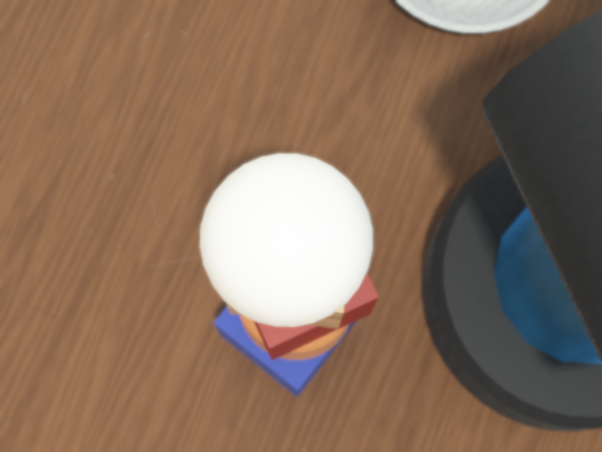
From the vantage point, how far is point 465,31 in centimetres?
42.4

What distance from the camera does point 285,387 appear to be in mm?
407

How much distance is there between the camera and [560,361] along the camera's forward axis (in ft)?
1.240

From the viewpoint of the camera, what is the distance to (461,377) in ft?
1.302

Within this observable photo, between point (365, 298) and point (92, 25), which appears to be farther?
point (92, 25)

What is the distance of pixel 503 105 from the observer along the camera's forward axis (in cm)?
26.7

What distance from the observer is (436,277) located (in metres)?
0.387

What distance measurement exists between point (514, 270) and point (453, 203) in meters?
0.049

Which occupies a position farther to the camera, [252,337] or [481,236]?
[481,236]

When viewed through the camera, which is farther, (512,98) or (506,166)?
(506,166)

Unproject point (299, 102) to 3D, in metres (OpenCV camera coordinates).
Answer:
(0.000, -0.051, 0.436)

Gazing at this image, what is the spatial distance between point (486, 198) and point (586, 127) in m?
0.145

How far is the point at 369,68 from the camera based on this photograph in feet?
1.442

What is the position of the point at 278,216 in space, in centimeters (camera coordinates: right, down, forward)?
(-0.5, -0.2, 24.3)

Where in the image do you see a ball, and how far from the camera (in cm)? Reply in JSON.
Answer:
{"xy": [286, 239], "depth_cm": 24.2}

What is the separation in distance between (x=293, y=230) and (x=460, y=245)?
15.7 centimetres

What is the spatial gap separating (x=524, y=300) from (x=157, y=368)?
146 millimetres

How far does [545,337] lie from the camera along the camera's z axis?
14.04 inches
